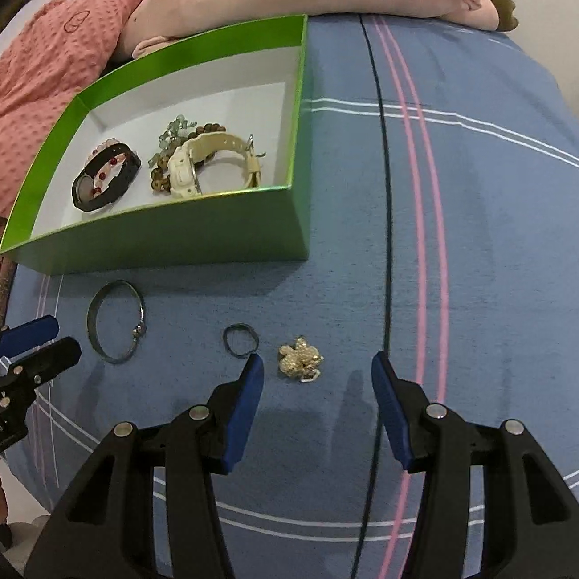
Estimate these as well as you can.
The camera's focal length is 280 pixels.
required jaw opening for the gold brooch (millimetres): 27
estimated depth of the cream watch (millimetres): 155
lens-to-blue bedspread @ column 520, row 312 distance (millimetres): 148
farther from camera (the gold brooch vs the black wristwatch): black wristwatch
